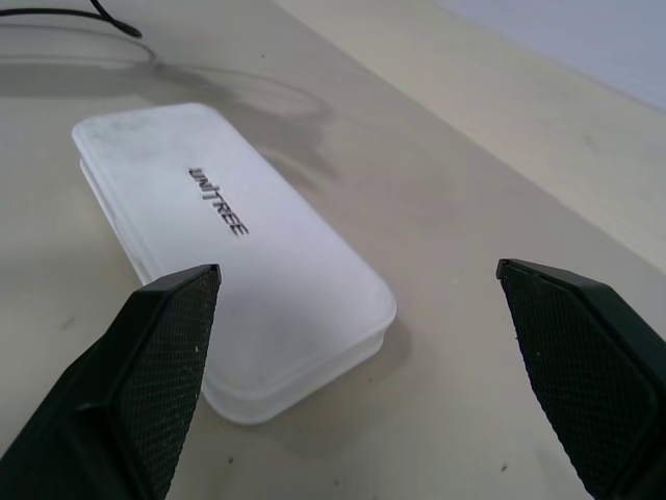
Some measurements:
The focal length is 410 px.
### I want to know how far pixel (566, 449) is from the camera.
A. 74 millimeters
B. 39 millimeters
A

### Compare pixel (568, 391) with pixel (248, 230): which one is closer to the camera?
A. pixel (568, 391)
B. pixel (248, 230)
A

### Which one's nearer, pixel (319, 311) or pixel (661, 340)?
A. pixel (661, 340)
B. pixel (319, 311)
A

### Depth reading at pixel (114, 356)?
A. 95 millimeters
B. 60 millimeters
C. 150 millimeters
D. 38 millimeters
B

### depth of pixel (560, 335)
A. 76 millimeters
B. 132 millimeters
A

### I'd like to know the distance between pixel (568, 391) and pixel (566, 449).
11 millimeters.

